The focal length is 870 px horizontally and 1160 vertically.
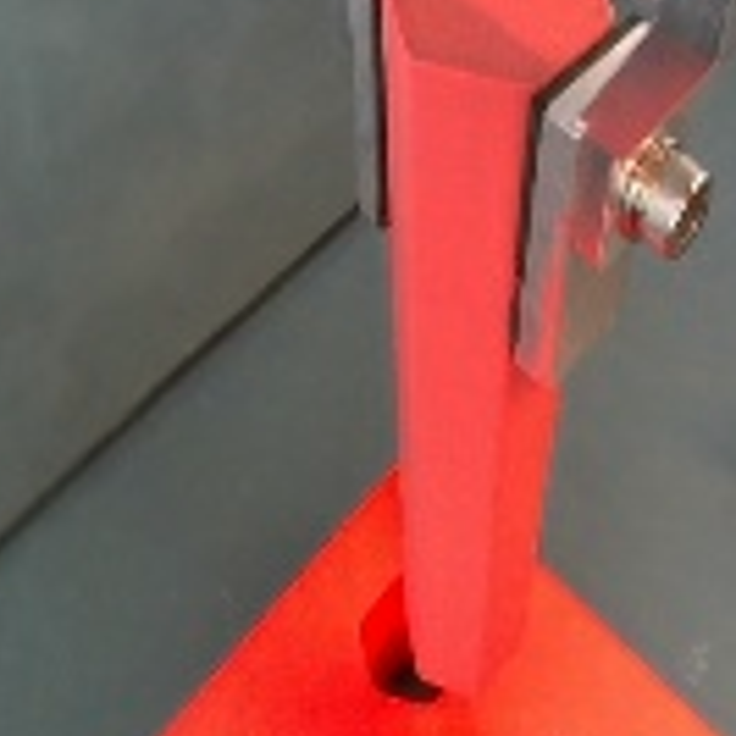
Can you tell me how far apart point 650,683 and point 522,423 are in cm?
13.1

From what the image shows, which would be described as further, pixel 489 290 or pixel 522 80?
pixel 489 290

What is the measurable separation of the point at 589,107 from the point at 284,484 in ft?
0.906

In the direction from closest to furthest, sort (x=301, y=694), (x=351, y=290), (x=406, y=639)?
(x=301, y=694)
(x=406, y=639)
(x=351, y=290)

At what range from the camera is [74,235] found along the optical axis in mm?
382

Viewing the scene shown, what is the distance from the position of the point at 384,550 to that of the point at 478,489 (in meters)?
0.125

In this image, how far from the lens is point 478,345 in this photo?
0.156m

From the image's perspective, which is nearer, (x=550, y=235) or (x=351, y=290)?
(x=550, y=235)

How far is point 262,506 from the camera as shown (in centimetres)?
36.9

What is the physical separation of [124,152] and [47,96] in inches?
1.37

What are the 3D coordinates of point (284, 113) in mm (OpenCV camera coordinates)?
(-39, -92, 428)

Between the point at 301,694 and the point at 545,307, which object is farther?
the point at 301,694

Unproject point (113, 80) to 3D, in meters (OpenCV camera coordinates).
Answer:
(-0.110, -0.094, 0.390)

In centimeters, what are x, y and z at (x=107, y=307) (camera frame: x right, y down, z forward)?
(-11.3, -2.0, 38.8)

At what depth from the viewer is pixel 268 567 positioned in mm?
354

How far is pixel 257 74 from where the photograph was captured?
42.2 centimetres

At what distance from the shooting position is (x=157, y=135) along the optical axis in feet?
1.309

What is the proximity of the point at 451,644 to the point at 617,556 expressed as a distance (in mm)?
152

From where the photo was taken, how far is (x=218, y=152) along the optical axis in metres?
0.412

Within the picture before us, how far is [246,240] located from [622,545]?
0.664ft

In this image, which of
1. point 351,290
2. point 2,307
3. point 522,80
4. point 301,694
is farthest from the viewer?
point 351,290

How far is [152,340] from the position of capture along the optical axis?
0.396m

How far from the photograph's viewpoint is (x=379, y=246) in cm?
43.8
